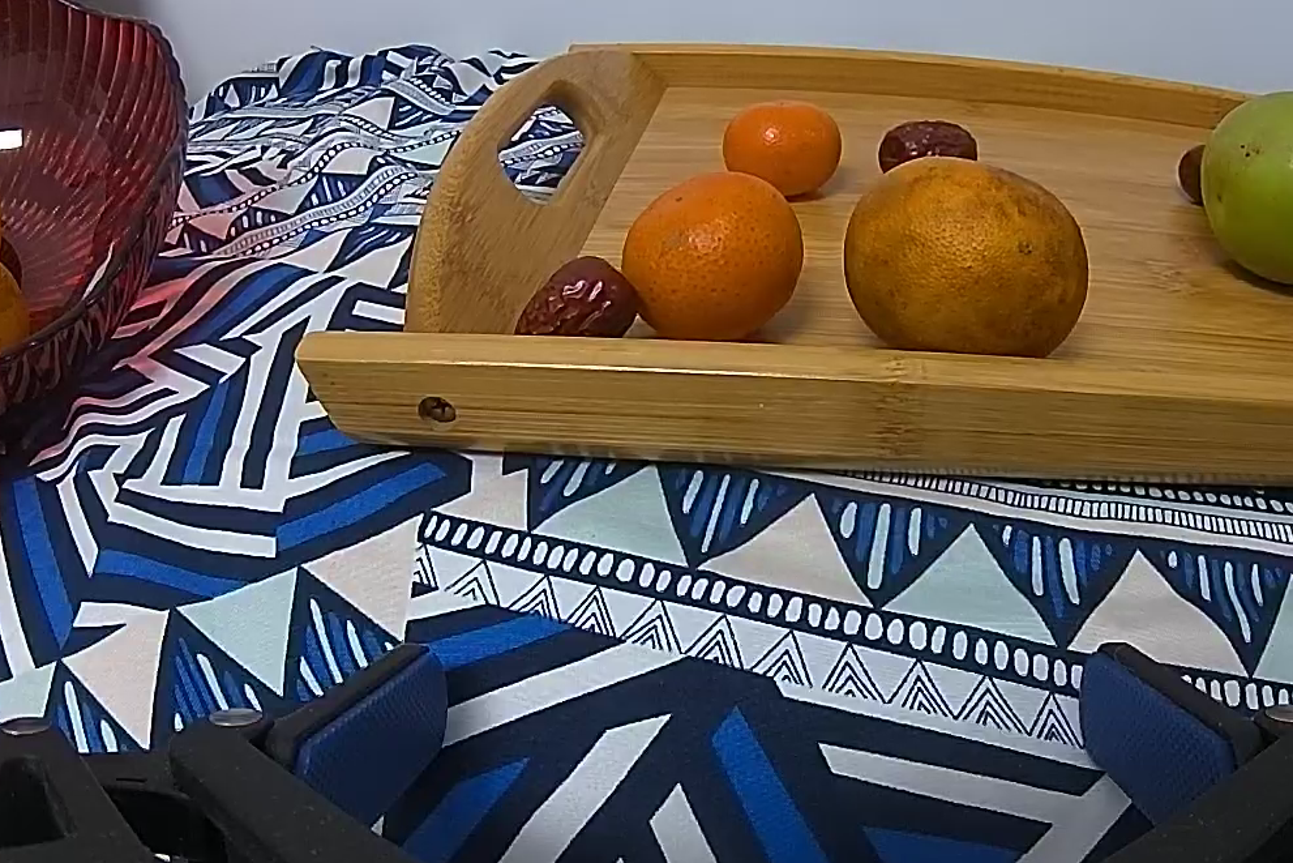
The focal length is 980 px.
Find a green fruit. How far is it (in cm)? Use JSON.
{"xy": [1292, 169], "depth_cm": 23.0}
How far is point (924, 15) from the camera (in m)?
0.544
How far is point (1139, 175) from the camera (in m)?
0.323
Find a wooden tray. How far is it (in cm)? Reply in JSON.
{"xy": [1190, 375], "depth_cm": 18.1}
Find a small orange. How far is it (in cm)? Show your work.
Pixel: (711, 257)
Endpoints: (638, 295), (798, 219)
Span in pixels = sqrt((798 - 638)^2 + (295 - 219)^2) = 177 px
True span: about 3.8 cm
Distance from the camera = focal length * true span / span in pixels = 980 * 3.8 / 177 = 21.0 cm
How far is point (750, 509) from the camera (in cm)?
18.9
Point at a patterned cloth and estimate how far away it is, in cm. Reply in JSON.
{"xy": [726, 693], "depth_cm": 15.5}
